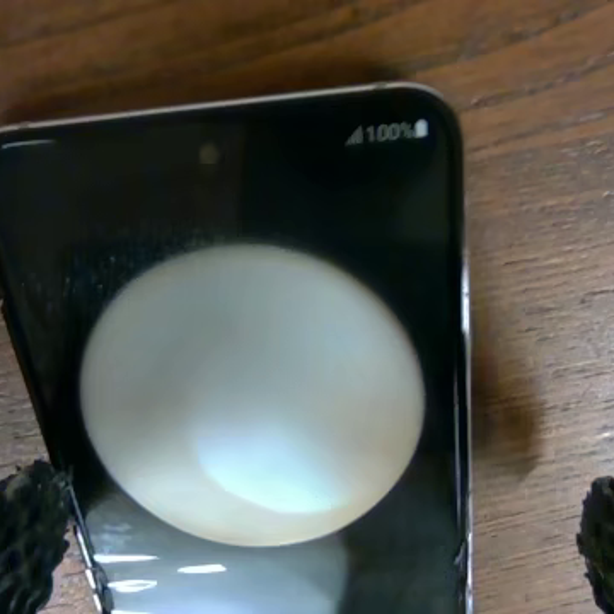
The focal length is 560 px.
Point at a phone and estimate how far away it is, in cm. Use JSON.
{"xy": [312, 176], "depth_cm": 7.9}
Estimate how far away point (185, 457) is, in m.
0.09
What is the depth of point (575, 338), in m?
0.10
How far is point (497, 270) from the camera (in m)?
0.10
